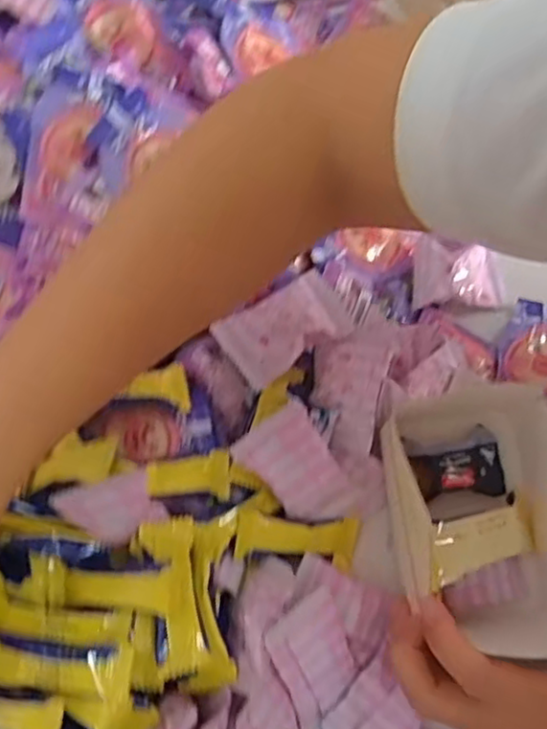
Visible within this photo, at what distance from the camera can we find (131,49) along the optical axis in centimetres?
37.5

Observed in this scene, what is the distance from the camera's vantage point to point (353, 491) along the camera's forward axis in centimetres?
35.1

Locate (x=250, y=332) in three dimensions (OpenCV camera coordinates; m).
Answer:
(-0.012, -0.015, 0.360)

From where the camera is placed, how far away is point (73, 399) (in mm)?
259

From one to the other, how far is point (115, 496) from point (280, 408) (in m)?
0.096

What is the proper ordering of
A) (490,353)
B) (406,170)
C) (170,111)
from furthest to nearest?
1. (490,353)
2. (170,111)
3. (406,170)

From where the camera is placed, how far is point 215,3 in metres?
0.430

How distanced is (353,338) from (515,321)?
4.12 inches

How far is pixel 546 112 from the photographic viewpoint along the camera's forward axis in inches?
8.64

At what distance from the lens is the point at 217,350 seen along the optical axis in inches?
14.27

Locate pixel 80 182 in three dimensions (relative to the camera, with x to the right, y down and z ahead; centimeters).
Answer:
(-9.5, -8.8, 35.0)

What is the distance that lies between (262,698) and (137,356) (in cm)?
16.3

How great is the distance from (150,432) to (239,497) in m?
0.056

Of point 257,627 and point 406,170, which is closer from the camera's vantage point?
point 406,170

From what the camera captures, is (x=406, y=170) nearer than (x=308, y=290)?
Yes

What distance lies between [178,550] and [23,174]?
20.2 cm

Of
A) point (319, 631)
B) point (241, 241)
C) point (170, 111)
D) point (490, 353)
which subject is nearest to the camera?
point (241, 241)

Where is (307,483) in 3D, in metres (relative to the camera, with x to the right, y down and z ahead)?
(0.018, 0.061, 0.342)

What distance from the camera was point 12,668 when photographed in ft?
0.926

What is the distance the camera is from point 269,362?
353mm

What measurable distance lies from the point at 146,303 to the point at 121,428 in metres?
0.094

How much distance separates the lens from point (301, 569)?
1.104 ft

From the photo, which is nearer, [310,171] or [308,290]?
[310,171]
